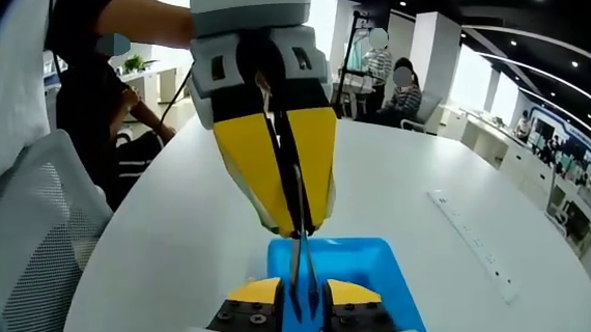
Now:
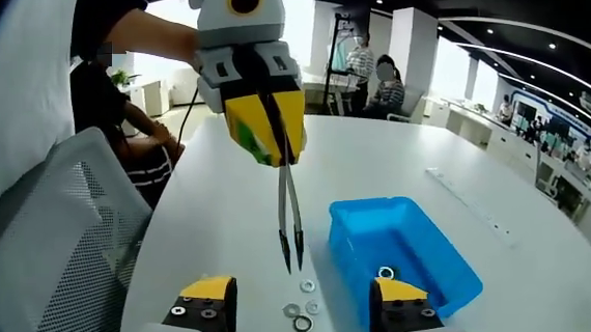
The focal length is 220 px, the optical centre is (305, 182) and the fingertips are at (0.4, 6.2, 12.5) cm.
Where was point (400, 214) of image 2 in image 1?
[371, 258]
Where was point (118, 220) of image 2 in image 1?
[78, 221]
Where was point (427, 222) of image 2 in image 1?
[397, 270]
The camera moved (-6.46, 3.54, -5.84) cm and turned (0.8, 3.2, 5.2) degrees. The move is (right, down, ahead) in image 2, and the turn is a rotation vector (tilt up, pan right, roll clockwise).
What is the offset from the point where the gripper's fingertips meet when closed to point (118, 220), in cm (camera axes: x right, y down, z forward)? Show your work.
In image 1: (78, 221)
Lens distortion: too large to triangulate
Depth by eye ≈ 21.2 cm
Right of the camera ≈ -25.0 cm
Down from the camera ≈ 5.2 cm
From the fingertips = (right, down, depth) - fingertips = (-25.0, 5.2, 21.2) - (0.4, 6.2, 12.5) = (-25.4, -1.0, 8.7) cm
Would closing now pinch that exact spot? no
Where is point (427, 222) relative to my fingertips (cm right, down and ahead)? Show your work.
In image 1: (397, 270)
Lens distortion: too large to triangulate
Depth by eye ≈ 23.9 cm
Right of the camera ≈ 15.2 cm
Down from the camera ≈ 5.0 cm
From the fingertips = (right, down, depth) - fingertips = (15.2, 5.0, 23.9) - (0.4, 6.2, 12.5) = (14.8, -1.2, 11.4) cm
Would closing now pinch that exact spot? no
